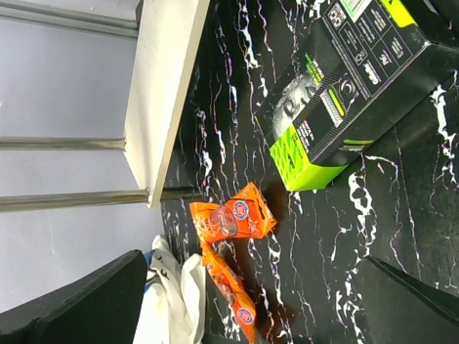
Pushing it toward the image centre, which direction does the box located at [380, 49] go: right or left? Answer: left
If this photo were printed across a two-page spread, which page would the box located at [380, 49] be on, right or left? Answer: right
